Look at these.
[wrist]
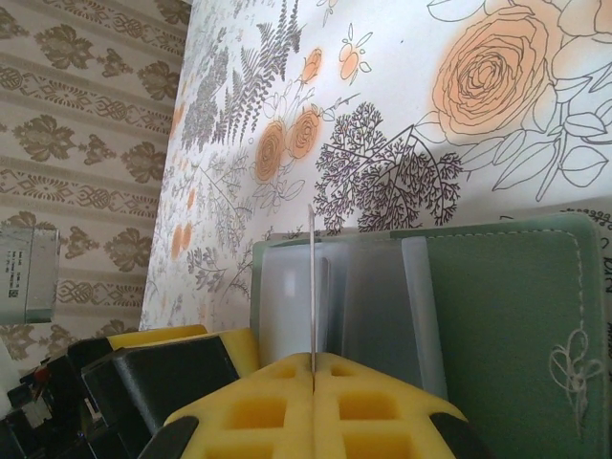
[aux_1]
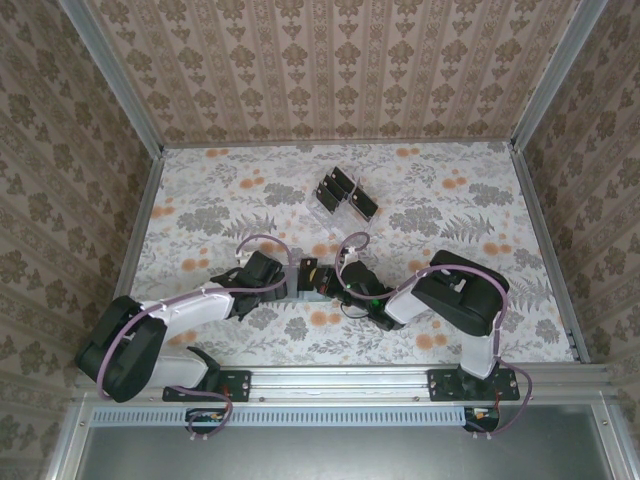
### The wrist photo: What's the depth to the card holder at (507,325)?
It's about 8.1 cm away.

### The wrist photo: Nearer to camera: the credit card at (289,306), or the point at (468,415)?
Should be the point at (468,415).

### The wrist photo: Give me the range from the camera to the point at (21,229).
I'd estimate 15.9 cm.

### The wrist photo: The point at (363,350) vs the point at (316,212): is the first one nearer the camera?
Yep

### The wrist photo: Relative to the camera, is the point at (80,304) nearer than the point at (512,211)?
Nope

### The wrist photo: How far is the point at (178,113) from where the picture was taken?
Close to 52.2 cm.

